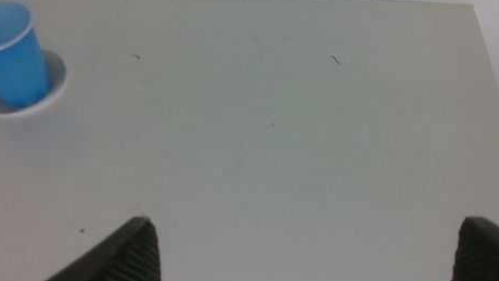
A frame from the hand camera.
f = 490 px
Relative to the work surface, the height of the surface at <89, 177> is 0 mm.
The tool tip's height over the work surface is 239 mm.
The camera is 349 mm above the work surface.
